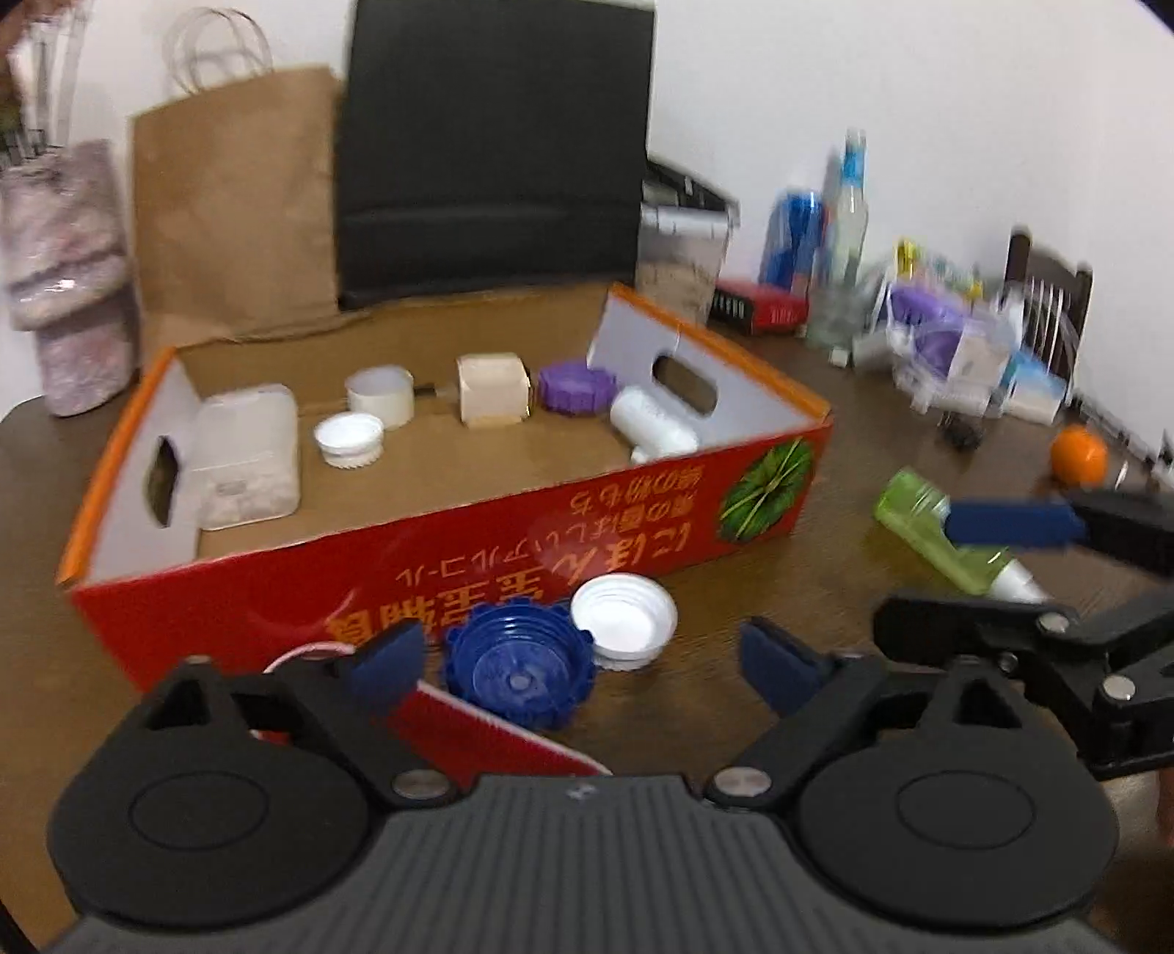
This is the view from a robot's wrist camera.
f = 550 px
<question>Would you mind estimating how wide the white lid near (629, 614) is?</question>
<answer>Maybe 4.0 centimetres.</answer>
<question>In terms of depth, which comes first from the camera: the brown paper bag or the red cardboard box near (462, 518)?</question>
<answer>I'd say the red cardboard box.</answer>
<question>What's the distance to the white lid near (629, 614) from the camera position?</question>
<answer>The depth is 20.7 centimetres.</answer>
